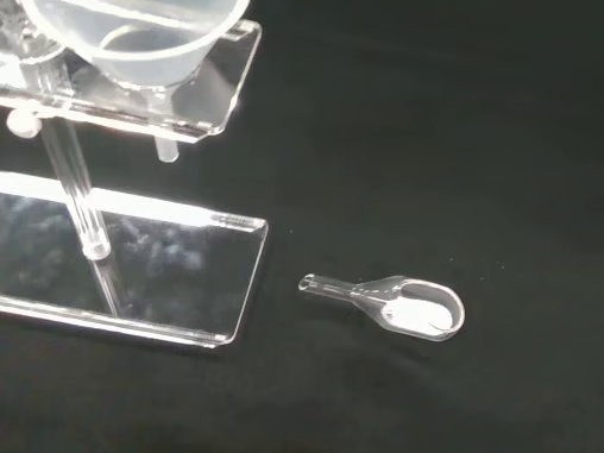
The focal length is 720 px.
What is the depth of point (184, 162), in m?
0.521
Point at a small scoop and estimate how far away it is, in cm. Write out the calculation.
Position in the image: (423, 309)
Opposite edges: (301, 282), (463, 318)
Span in pixels = √((463 − 301)² + (318 − 282)²) = 166 px
True span ≈ 10.7 cm
Depth = focal length × true span / span in pixels = 720 × 10.7 / 166 = 46.4 cm
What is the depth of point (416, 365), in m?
0.448
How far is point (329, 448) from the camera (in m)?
0.410
